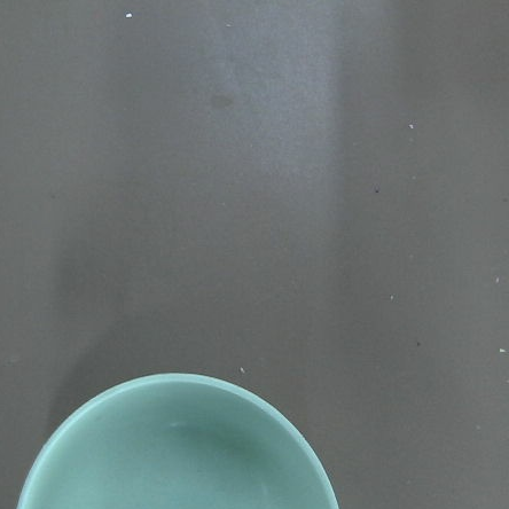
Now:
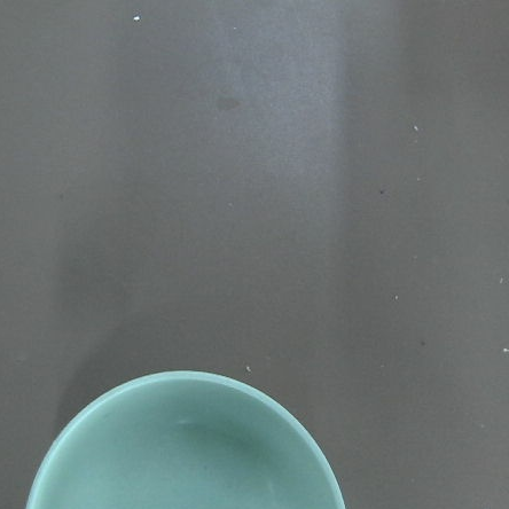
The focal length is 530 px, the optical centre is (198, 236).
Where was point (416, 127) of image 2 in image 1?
[411, 125]
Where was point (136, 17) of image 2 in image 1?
[129, 14]
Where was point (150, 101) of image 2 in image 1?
[143, 99]
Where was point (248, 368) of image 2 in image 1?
[241, 369]
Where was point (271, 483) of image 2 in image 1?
[264, 485]
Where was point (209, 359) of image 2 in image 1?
[202, 360]
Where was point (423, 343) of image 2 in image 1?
[418, 343]
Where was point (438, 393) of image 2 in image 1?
[433, 394]
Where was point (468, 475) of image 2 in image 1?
[463, 476]
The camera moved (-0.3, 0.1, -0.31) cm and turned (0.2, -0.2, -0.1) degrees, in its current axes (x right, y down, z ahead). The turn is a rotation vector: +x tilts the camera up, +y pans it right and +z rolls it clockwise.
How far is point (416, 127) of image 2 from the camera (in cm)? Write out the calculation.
In image 1: (411, 125)
Lens distortion: small
Without the rotation = (411, 125) rotated by (-0.2, 0.2, 0.1) degrees = (413, 127)
Shift in x = 413 - 416 = -3 px, too small to triangulate
Depth ≈ 30.8 cm
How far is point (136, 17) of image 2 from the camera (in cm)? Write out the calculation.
In image 1: (129, 14)
Lens distortion: small
Without the rotation = (129, 14) rotated by (-0.2, 0.2, 0.1) degrees = (131, 16)
Shift in x = 131 - 136 = -5 px, too small to triangulate
Depth ≈ 33.3 cm
